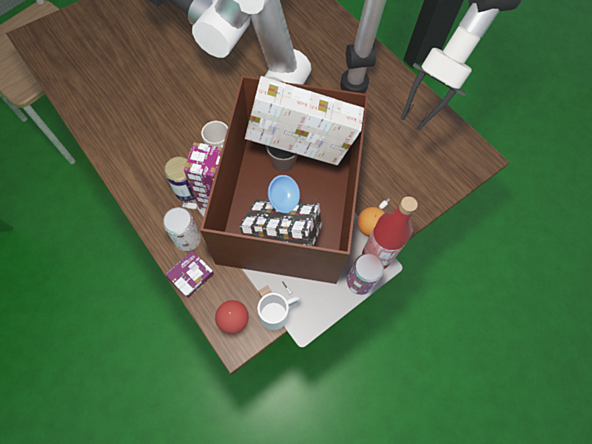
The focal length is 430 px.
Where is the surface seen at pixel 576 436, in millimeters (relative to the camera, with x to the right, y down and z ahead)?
(1106, 847, 1711)

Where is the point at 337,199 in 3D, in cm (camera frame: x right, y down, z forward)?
(11.0, -5.9, 114.4)

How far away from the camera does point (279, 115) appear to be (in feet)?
3.057

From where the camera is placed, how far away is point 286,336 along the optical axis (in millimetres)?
1829

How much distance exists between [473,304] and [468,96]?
1.154 meters

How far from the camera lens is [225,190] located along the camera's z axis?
1.021 m

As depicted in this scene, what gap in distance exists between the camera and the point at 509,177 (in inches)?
85.59

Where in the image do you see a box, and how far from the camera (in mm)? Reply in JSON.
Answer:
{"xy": [303, 121], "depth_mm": 937}

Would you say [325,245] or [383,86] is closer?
[325,245]

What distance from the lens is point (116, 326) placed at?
5.977 feet

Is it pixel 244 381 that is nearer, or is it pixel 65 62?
pixel 65 62

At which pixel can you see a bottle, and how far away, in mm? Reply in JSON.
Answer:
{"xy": [391, 232], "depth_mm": 883}

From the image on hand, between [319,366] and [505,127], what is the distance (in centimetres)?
157.4

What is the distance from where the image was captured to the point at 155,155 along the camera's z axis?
1184mm

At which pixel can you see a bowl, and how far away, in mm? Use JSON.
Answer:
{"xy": [283, 194], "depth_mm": 1015}

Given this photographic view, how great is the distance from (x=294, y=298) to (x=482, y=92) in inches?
77.24

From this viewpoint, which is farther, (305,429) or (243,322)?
(305,429)

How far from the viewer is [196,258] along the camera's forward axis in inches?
40.95

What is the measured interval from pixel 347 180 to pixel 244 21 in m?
0.464

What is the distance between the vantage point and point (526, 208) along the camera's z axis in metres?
2.107
